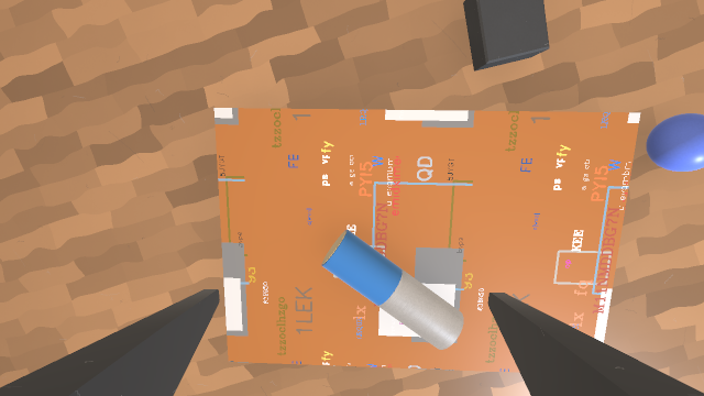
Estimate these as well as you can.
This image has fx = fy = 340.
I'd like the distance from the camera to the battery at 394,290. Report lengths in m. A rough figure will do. 0.15
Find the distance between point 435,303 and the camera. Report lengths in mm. 156
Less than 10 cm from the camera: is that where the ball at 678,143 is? no
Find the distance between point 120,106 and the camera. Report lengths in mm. 186
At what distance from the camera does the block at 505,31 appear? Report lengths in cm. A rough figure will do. 15
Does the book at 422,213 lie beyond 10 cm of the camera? yes
